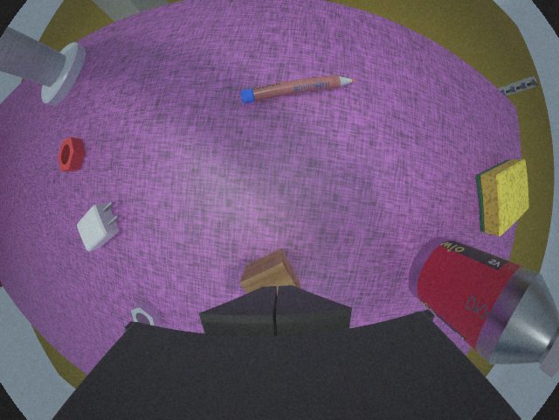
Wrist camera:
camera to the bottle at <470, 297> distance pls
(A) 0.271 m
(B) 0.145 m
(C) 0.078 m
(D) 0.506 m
C
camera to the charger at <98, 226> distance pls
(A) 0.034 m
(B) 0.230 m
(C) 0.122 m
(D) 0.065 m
C
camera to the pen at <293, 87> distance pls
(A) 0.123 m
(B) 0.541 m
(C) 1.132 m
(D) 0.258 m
A
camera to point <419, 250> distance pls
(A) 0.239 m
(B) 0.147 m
B
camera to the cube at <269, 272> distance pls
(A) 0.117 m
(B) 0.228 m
A
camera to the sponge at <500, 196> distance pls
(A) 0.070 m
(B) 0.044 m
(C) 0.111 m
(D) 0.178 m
C
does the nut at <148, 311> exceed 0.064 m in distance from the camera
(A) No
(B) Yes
B
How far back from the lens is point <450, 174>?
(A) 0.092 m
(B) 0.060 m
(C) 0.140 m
C
